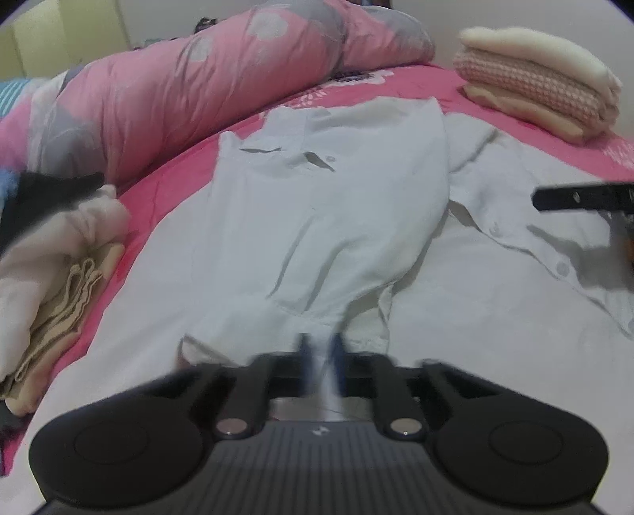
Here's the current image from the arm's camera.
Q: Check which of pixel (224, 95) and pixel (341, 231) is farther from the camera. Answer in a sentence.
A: Pixel (224, 95), it's more distant.
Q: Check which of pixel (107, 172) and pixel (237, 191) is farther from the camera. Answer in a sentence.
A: Pixel (107, 172), it's more distant.
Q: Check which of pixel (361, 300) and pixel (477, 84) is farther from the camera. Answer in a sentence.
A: Pixel (477, 84), it's more distant.
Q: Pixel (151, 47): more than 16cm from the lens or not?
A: yes
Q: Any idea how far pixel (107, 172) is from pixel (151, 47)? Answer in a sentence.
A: I'd say 26.7cm.
